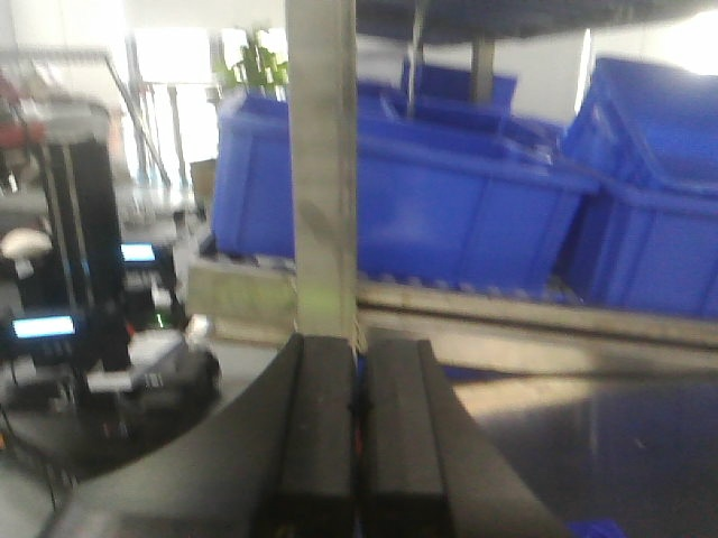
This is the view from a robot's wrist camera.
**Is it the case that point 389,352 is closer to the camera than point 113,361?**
yes

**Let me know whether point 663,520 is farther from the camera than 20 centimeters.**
yes

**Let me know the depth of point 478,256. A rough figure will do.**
72 centimeters

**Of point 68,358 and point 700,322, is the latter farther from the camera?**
no

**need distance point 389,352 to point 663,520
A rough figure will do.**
46 centimeters

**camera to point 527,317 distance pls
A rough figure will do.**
66 centimeters

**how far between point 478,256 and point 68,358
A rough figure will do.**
105 centimeters

